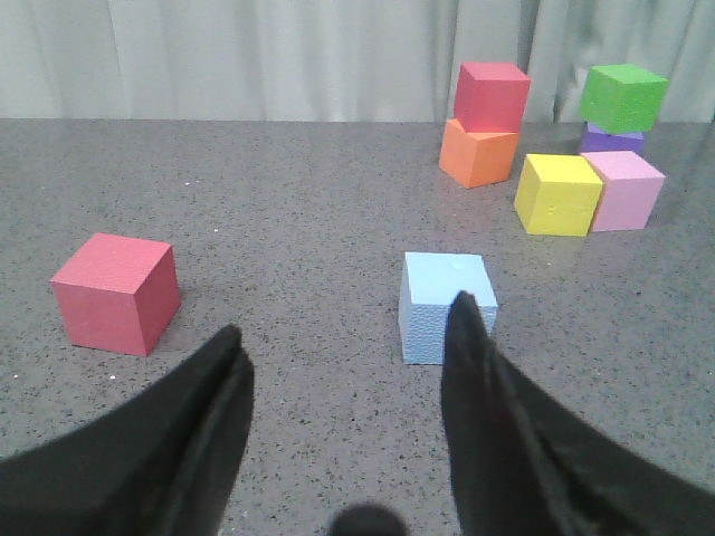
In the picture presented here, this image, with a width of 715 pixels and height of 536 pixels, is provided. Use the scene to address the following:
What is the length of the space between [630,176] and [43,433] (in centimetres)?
53.3

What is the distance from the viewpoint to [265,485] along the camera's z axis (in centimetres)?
32.4

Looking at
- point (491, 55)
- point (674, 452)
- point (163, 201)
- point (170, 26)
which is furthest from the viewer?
point (491, 55)

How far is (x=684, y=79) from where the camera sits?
805 millimetres

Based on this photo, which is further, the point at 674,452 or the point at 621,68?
the point at 621,68

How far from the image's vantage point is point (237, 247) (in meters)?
0.517

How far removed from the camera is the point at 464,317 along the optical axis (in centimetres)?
11.3

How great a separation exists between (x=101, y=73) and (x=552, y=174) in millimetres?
570

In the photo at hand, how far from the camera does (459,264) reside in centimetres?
41.4

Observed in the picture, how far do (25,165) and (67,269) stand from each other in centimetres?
32.1

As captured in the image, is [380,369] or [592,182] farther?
[592,182]

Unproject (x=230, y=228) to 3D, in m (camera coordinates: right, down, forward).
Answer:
(-0.126, -0.015, 0.543)

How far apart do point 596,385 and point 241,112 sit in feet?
1.857

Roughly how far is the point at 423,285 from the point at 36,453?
1.094ft

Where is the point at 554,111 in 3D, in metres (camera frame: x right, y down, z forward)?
(0.292, -0.196, 0.818)

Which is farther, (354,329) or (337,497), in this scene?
(354,329)

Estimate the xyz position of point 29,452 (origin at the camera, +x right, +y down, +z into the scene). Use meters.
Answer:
(-0.041, 0.026, 0.069)

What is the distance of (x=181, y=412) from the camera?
0.266 ft

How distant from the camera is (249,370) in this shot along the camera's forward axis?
0.109 meters

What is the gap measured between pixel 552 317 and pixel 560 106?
46.7 cm

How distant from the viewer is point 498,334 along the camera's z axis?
0.438 metres

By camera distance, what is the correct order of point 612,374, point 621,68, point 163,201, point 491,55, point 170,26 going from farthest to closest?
point 491,55
point 170,26
point 621,68
point 163,201
point 612,374

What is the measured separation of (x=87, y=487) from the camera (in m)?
0.062
